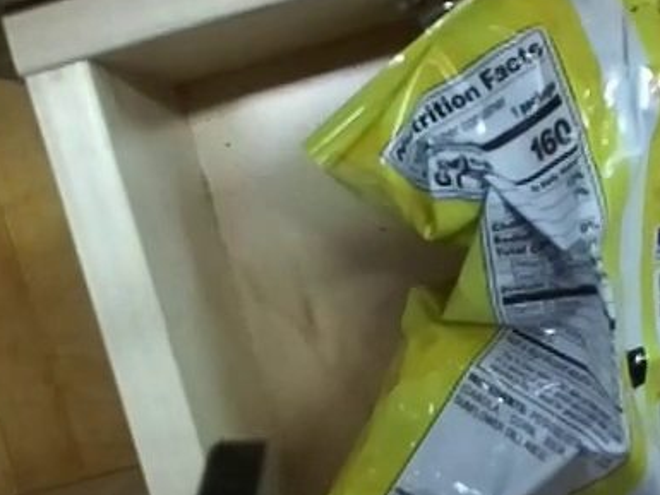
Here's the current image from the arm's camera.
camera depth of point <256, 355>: 332 mm
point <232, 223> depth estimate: 331 mm
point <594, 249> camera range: 260 mm
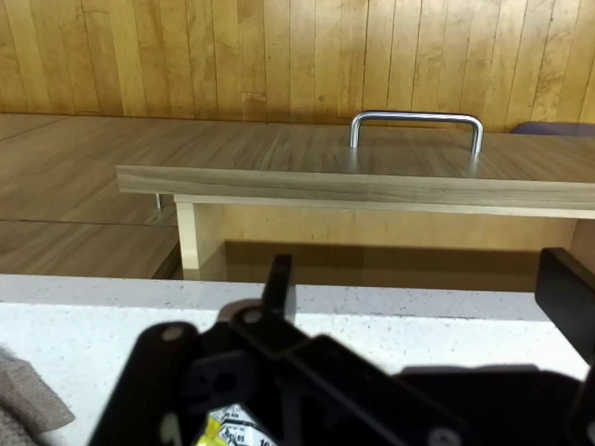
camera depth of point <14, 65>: 1126 mm
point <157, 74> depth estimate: 1098 mm
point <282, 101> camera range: 1092 mm
